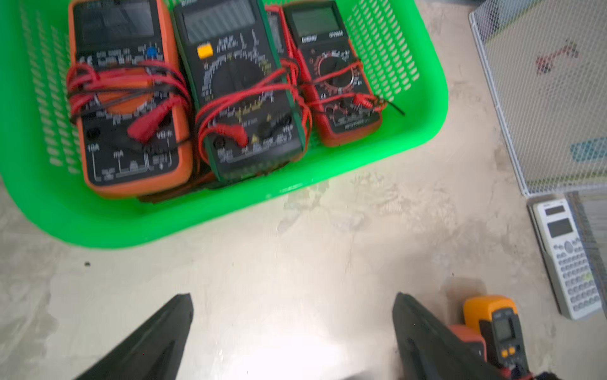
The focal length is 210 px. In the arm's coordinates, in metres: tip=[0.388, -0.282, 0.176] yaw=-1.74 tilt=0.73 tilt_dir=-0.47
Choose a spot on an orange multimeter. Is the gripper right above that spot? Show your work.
Orange multimeter: at (127, 85)
Going straight down, the gripper lands at: (260, 264)
Gap right in the image ≈ -0.114 m
Gap up in the image ≈ 0.134 m
Image right, in the arm's axes = (cos(yaw), sin(yaw)) = (cos(-1.74), sin(-1.74)) = (-0.168, -0.986)
Image up, in the arm's axes = (-sin(yaw), cos(yaw)) = (0.986, -0.168)
Move = gap right × image right + gap up × image up = -0.114 × (-0.168, -0.986) + 0.134 × (0.986, -0.168) = (0.151, 0.090) m
New position = tip + move = (0.388, -0.282) + (0.151, 0.090) = (0.539, -0.192) m
Length of the move = √(0.151² + 0.090²) = 0.176 m
Lined up (within 0.02 m)? 0.176 ≥ 0.02, so no
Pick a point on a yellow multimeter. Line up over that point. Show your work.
Yellow multimeter: at (490, 312)
Going straight down, the gripper lands at: (260, 264)
Gap right in the image ≈ 0.272 m
Gap up in the image ≈ -0.055 m
Image right, in the arm's axes = (cos(yaw), sin(yaw)) = (cos(-1.74), sin(-1.74)) = (-0.168, -0.986)
Image up, in the arm's axes = (-sin(yaw), cos(yaw)) = (0.986, -0.168)
Move = gap right × image right + gap up × image up = 0.272 × (-0.168, -0.986) + (-0.055) × (0.986, -0.168) = (-0.100, -0.259) m
New position = tip + move = (0.388, -0.282) + (-0.100, -0.259) = (0.288, -0.541) m
Length of the move = √((-0.100)² + (-0.259)²) = 0.278 m
Lined up before moving (within 0.02 m)? 0.278 ≥ 0.02, so no
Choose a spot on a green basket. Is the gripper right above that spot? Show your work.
Green basket: at (51, 148)
Going straight down, the gripper lands at: (260, 264)
Gap right in the image ≈ -0.153 m
Gap up in the image ≈ 0.083 m
Image right, in the arm's axes = (cos(yaw), sin(yaw)) = (cos(-1.74), sin(-1.74)) = (-0.168, -0.986)
Image up, in the arm's axes = (-sin(yaw), cos(yaw)) = (0.986, -0.168)
Move = gap right × image right + gap up × image up = -0.153 × (-0.168, -0.986) + 0.083 × (0.986, -0.168) = (0.108, 0.137) m
New position = tip + move = (0.388, -0.282) + (0.108, 0.137) = (0.496, -0.145) m
Length of the move = √(0.108² + 0.137²) = 0.174 m
Lined up (within 0.02 m)? 0.174 ≥ 0.02, so no
